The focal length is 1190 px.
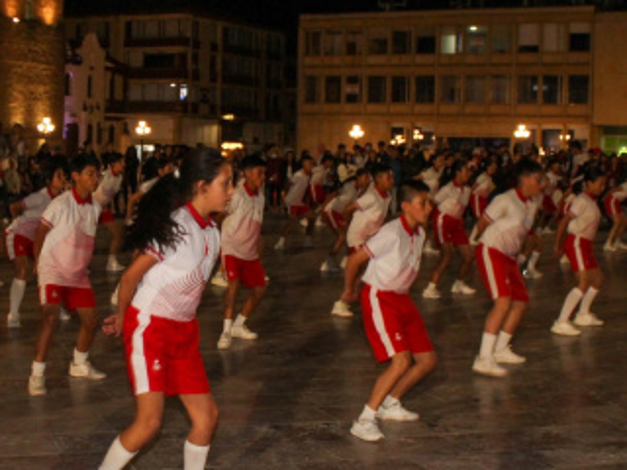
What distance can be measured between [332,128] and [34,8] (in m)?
19.2

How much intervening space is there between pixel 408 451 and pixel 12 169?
19.6m

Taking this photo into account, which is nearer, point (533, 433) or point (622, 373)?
point (533, 433)

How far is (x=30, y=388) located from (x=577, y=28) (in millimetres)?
53384

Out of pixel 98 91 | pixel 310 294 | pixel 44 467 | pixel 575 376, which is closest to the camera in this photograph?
pixel 44 467

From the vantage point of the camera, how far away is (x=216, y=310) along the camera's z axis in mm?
13351

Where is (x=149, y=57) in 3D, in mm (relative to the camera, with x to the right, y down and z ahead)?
(-9261, -10062, 66888)

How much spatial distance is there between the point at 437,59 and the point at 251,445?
55380 mm

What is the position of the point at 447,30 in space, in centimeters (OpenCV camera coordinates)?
(674, -1040, 6134)

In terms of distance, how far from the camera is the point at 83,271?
8.81 metres

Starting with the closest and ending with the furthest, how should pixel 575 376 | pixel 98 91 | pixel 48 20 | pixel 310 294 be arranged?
pixel 575 376 → pixel 310 294 → pixel 48 20 → pixel 98 91

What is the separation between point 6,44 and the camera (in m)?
48.3

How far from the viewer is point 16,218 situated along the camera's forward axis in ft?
39.0

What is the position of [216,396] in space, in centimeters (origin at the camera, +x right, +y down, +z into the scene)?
(-71, 118, 875)

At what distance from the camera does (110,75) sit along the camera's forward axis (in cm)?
6495

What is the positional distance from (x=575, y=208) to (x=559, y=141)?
47.3 metres

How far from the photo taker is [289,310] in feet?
44.3

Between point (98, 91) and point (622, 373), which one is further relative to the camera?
point (98, 91)

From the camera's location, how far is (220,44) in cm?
6868

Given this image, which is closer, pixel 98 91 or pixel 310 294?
pixel 310 294

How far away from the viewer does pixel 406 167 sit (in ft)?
94.2

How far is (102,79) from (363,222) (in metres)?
51.9

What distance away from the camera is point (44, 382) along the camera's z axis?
8.70 metres
